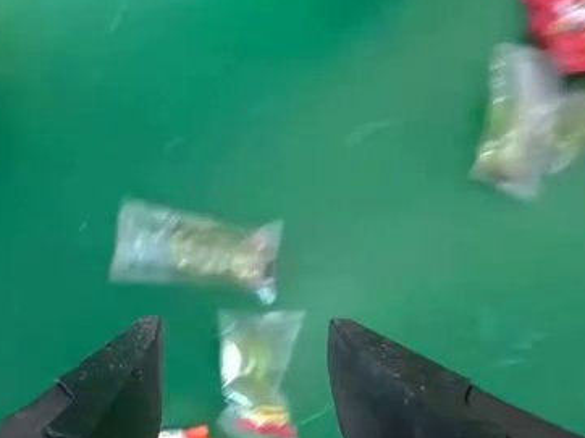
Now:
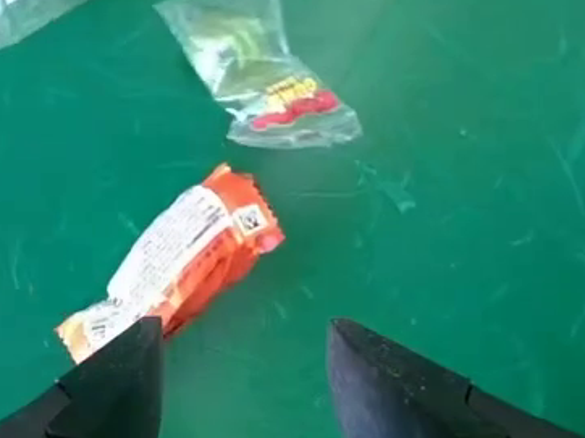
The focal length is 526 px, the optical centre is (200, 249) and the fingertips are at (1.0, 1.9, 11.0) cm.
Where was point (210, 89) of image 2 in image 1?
[224, 378]
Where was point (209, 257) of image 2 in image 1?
out of view
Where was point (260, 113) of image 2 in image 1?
[245, 417]
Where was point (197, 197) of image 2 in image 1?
out of view
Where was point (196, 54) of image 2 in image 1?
[227, 353]
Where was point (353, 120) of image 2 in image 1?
out of view
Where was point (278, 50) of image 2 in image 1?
[275, 384]
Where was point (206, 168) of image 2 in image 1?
[192, 421]
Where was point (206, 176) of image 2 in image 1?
[189, 427]
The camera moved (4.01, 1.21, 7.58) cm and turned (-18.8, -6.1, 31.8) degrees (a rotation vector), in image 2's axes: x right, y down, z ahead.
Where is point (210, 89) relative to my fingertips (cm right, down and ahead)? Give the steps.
In image 1: (224, 378)
Lens distortion: small
With the camera's turn undone = (224, 378) rotated by (18.8, 6.1, -31.8) degrees = (295, 165)
Disparity in x = 295 − 210 = 85 px
Pixels from centre = 295 − 200 = 95 px
Depth = (focal length × move right − pixels from centre × move ahead) / disparity = (526 × 4.01 − 95 × 7.58) / 85 = (2109.26 − 720.1) / 85 = 1389.16 / 85 = 16.3 cm
Right of the camera = (x − centre x) × depth / focal length = (210 − 200) × 16.3 / 526 = 0.3 cm
Down from the camera = (y − centre y) × depth / focal length = (89 − 249) × 16.3 / 526 = -5.0 cm
From the fingertips = (right, down, depth) − fingertips = (0.3, -5.0, 16.3) − (1.0, 1.9, 11.0) = (-0.7, -6.9, 5.3) cm
If I closed now, would that point be between the fingertips? no
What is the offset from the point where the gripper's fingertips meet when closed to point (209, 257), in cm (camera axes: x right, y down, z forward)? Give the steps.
In image 1: out of view, so can't triangulate
Depth ≈ 16.4 cm
Right of the camera = (x − centre x) × depth / focal length = (209 − 200) × 16.4 / 526 = 0.3 cm
Down from the camera = (y − centre y) × depth / focal length = (257 − 249) × 16.4 / 526 = 0.2 cm
From the fingertips = (right, down, depth) − fingertips = (0.3, 0.2, 16.4) − (1.0, 1.9, 11.0) = (-0.7, -1.7, 5.4) cm
If I closed now, would that point be between the fingertips? no
